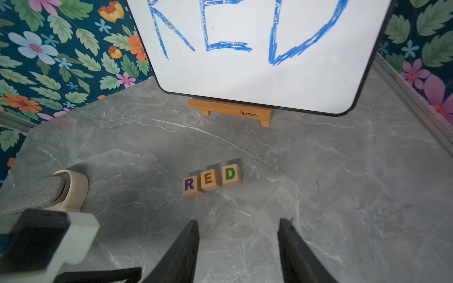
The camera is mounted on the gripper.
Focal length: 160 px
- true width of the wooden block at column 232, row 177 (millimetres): 36
